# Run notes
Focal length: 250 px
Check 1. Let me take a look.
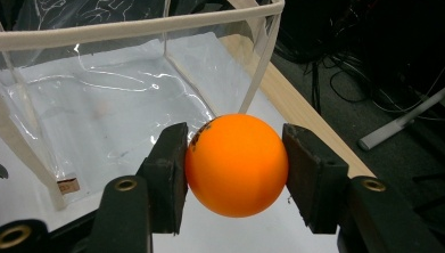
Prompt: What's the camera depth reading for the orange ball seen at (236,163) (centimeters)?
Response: 7.8

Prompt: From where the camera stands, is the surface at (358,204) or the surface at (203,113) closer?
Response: surface at (358,204)

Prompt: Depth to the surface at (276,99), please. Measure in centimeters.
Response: 48.7

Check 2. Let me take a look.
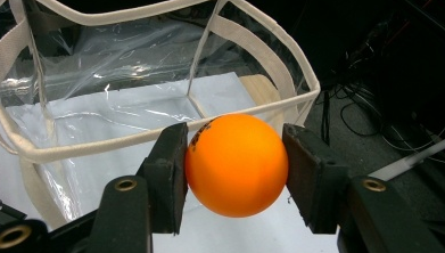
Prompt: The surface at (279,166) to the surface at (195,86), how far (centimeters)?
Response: 41.5

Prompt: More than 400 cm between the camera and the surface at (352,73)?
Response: Nope

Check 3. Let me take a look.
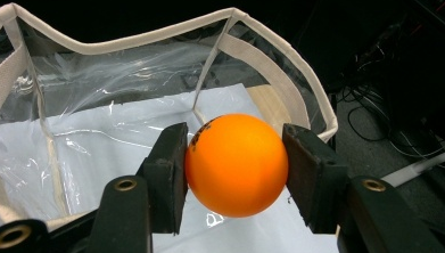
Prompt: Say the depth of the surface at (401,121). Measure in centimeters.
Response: 148.4

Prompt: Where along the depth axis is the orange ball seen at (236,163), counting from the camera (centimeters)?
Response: 8.1

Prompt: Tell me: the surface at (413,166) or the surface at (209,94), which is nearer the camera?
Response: surface at (209,94)

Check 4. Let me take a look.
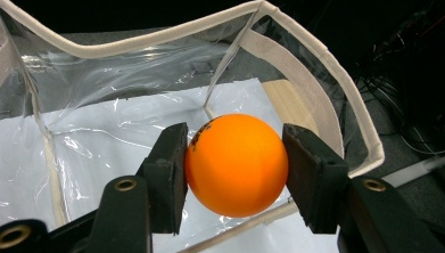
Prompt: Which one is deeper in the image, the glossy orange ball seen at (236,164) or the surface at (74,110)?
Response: surface at (74,110)

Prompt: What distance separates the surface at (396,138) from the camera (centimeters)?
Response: 145.7

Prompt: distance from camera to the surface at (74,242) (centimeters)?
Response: 6.1

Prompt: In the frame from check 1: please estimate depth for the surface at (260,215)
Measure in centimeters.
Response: 32.4

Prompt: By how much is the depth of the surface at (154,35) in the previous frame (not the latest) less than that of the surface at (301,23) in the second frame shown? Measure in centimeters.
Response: 112.1

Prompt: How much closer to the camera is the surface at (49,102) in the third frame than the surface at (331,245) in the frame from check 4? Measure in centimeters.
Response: 5.6

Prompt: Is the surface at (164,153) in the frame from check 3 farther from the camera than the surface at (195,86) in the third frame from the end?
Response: Nope

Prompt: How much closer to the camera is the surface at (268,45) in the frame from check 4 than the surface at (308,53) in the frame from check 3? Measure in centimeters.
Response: 120.6

